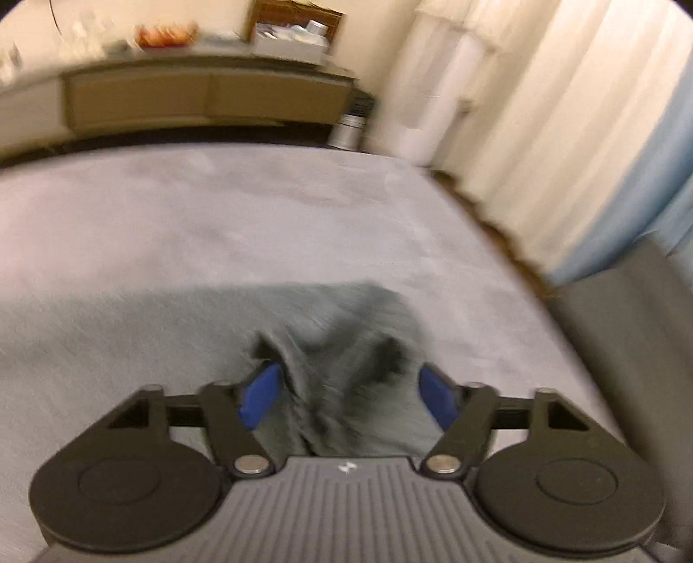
### Is the surface at (x=565, y=209) less than 50 centimeters out from the lens? Return a boolean.
False

### What's the depth to the grey marble table located at (x=260, y=208) in cm?
29.3

### camera distance: the surface at (x=241, y=238) less than the surface at (x=195, y=85)? Return a boolean.
True

### Straight-line distance, the low wooden sideboard located at (x=204, y=100) to the grey marble table located at (x=260, y=208) in cm?
101.8

### distance camera the low wooden sideboard located at (x=204, y=100)
Answer in cm.
94.9

